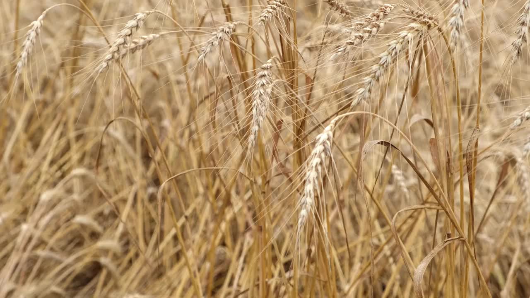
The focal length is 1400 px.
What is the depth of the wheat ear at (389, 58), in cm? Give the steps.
Edges: (433, 18), (350, 105)
Actual size: about 10.0 cm
Size in the image = sqrt((433 - 350)^2 + (105 - 18)^2) = 120 px
Depth = focal length * actual size / size in the image = 1400 * 10.0 / 120 = 116.7 cm
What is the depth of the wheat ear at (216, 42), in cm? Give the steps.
Edges: (197, 59), (238, 22)
Actual size: about 4.7 cm
Size in the image = sqrt((238 - 197)^2 + (59 - 22)^2) = 55 px
Depth = focal length * actual size / size in the image = 1400 * 4.7 / 55 = 119.6 cm
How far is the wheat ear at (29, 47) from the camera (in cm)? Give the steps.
Edges: (46, 8), (16, 78)
Actual size: about 6.8 cm
Size in the image = sqrt((46 - 16)^2 + (78 - 8)^2) = 76 px
Depth = focal length * actual size / size in the image = 1400 * 6.8 / 76 = 125.3 cm
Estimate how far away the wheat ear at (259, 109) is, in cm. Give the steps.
Edges: (268, 60), (249, 149)
Actual size: about 7.5 cm
Size in the image = sqrt((268 - 249)^2 + (149 - 60)^2) = 91 px
Depth = focal length * actual size / size in the image = 1400 * 7.5 / 91 = 115.4 cm
